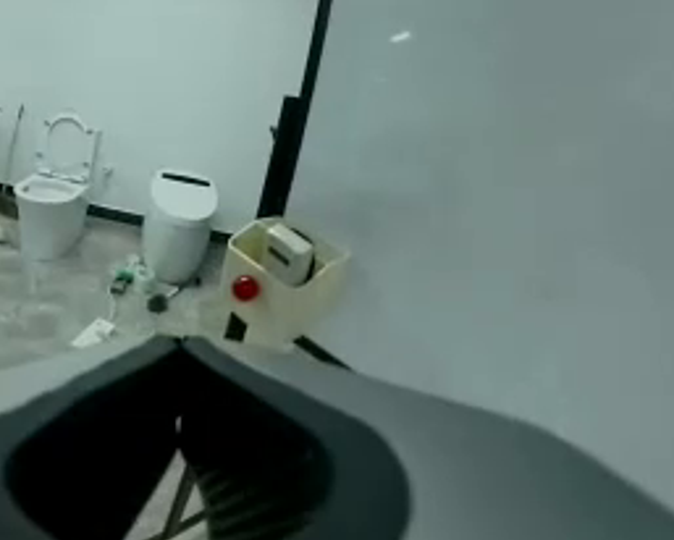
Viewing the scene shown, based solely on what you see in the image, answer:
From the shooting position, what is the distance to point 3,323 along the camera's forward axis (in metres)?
1.308

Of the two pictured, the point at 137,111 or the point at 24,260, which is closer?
the point at 24,260

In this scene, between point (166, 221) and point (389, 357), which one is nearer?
point (389, 357)

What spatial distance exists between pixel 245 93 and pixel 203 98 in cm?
28.8

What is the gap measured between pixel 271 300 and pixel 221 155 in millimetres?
2341

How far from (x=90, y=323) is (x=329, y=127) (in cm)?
157.5

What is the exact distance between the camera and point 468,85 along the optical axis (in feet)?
1.311

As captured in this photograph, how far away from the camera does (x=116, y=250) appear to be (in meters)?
2.197

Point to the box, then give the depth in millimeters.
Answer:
[276,266], 441 millimeters

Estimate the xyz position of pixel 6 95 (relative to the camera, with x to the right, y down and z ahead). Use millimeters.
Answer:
(-2207, -1103, 1873)

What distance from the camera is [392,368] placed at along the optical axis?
513mm

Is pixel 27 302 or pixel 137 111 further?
pixel 137 111

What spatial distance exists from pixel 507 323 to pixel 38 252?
2204 mm

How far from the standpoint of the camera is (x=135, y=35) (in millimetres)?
1995

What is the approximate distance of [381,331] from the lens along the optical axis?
20.24 inches

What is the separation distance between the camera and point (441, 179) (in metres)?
0.439

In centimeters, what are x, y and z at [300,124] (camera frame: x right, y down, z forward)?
(-4.1, -19.0, 51.0)

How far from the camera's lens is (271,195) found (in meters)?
0.551
